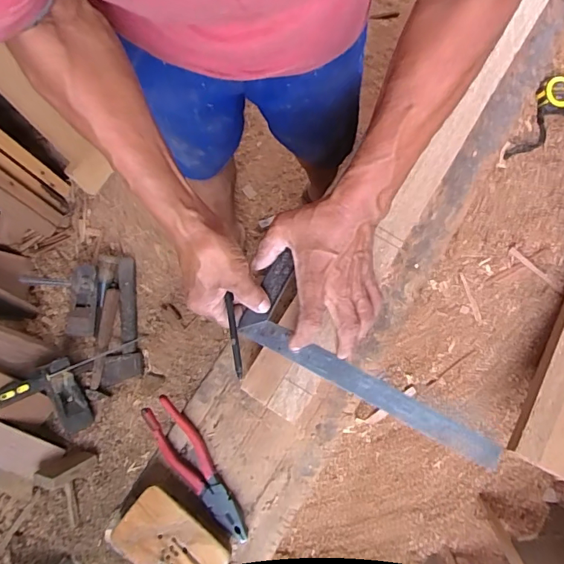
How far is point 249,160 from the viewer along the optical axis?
1.313 metres

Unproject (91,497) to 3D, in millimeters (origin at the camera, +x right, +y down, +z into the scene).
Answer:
(-435, 492, 1022)

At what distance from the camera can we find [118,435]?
1.072 meters

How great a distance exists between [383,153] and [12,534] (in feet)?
3.877

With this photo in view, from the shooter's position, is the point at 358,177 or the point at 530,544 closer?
the point at 358,177

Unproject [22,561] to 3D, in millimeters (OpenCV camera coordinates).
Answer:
(-582, 627, 1002)

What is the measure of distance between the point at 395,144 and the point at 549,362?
478mm

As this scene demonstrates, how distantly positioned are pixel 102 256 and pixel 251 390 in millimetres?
895

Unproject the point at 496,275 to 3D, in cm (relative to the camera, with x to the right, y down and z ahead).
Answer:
(37.4, -1.2, 78.1)

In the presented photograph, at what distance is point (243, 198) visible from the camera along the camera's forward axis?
1.259 metres

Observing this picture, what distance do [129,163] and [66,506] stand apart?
3.114ft

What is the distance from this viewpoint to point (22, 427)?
1.031 meters

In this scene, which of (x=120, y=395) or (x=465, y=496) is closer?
(x=465, y=496)

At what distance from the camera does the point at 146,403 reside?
109.4cm

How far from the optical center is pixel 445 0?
1.156 feet

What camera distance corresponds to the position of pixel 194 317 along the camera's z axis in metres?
1.169

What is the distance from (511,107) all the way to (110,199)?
3.404 feet

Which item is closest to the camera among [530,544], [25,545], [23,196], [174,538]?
[174,538]

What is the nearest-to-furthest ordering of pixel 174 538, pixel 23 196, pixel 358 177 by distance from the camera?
1. pixel 358 177
2. pixel 174 538
3. pixel 23 196

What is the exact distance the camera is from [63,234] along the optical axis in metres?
1.277

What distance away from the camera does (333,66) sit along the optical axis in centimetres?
61.5

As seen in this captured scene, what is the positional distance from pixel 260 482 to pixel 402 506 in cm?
42.0
